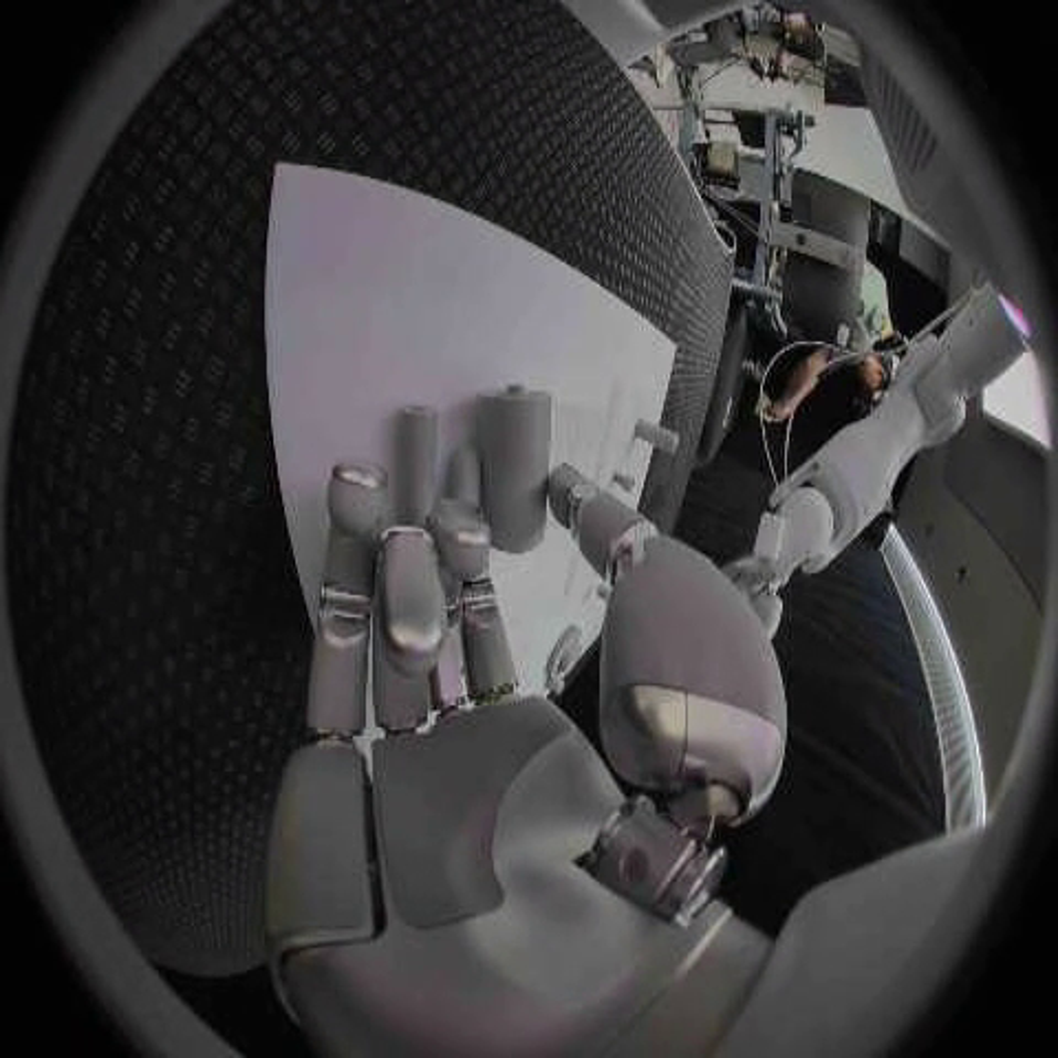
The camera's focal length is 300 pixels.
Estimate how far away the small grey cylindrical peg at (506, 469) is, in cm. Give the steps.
True size ~ 3.2 cm
Opposite edges: (481, 469), (549, 469)
Size in pixels = 549 - 481 = 68 px
Distance = focal length * true size / size in pixels = 300 * 3.2 / 68 = 14.1 cm
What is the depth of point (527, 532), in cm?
14.9
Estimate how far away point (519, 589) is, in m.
0.227
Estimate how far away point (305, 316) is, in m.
0.071
